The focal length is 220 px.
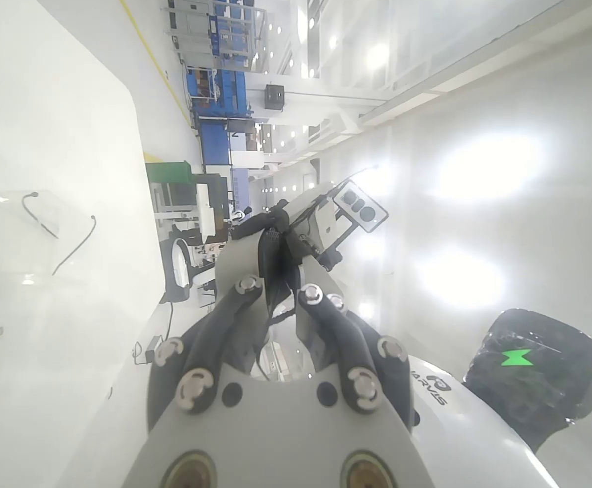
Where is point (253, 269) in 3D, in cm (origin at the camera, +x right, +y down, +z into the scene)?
(-2.1, 1.2, 10.5)

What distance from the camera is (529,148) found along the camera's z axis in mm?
2881

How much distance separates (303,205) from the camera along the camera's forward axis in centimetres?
16.2

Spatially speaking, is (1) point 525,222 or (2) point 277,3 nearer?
(1) point 525,222

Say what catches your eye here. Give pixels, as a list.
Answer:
- clear tray [11,235]

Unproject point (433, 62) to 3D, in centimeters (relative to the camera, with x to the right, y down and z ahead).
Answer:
(220.6, -295.0, 360.0)

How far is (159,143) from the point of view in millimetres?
2964

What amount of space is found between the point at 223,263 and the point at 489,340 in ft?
2.177

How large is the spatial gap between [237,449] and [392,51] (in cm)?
582.1

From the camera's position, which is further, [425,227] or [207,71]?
[207,71]

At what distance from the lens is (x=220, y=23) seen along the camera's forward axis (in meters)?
4.069

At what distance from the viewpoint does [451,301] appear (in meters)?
3.874

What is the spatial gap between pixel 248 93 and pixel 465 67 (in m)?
4.496

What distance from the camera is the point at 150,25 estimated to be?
111.31 inches

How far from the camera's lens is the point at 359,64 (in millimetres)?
4889

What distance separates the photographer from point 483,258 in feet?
11.211

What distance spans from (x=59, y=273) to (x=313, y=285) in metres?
0.387

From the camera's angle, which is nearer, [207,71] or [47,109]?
[47,109]
